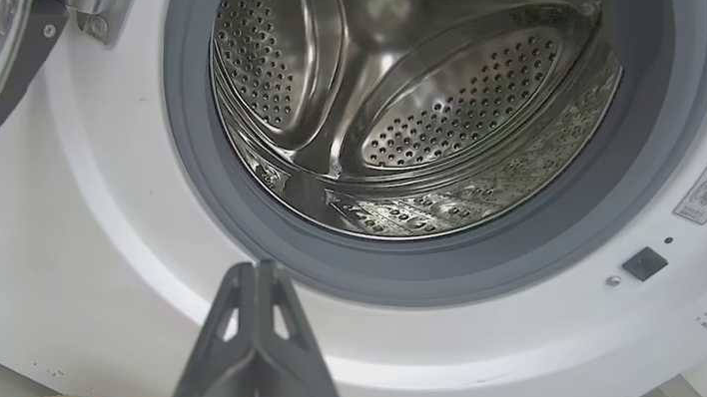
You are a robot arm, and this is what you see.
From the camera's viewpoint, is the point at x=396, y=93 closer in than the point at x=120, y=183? No.
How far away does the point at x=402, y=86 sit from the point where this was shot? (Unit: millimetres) About 725 millimetres.
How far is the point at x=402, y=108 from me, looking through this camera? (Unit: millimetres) About 746 millimetres.
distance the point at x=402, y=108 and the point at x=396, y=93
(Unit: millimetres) About 25 millimetres.
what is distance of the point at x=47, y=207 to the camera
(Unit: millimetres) About 357 millimetres.
